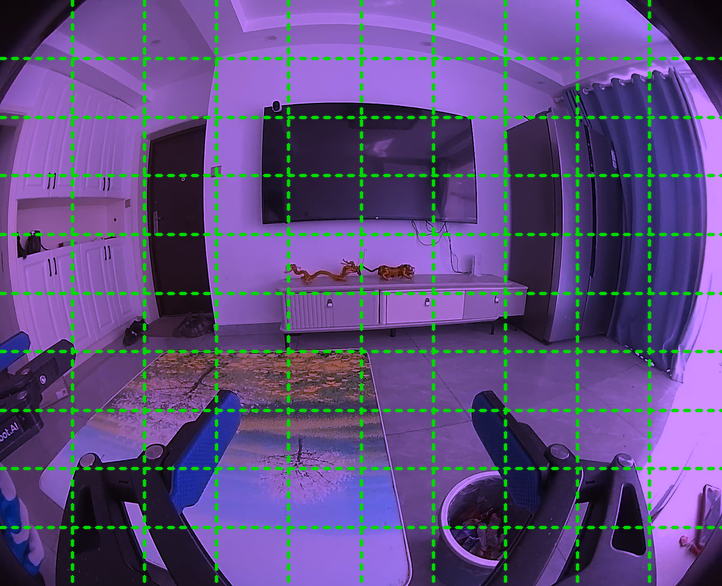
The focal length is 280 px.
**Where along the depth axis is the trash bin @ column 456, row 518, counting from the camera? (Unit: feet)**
1.6 feet

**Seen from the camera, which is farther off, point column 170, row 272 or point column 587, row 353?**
Point column 170, row 272

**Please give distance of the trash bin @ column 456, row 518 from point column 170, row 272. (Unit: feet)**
9.8 feet

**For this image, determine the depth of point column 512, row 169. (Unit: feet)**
6.0 feet

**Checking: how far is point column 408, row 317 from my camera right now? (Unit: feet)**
6.0 feet

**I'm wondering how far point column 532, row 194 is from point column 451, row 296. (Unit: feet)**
3.5 feet

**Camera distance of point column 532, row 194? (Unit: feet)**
5.4 feet

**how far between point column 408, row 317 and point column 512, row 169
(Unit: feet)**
5.1 feet

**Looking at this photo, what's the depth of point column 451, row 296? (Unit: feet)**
5.9 feet

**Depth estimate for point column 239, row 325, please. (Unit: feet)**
6.6 feet

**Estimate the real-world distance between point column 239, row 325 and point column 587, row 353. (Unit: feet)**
8.7 feet

